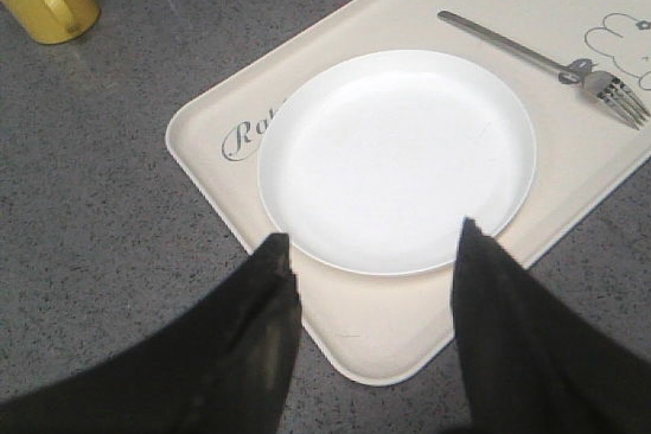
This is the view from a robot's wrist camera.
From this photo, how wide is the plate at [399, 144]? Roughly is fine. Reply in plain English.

The plate at [399, 144] measures 7 inches across.

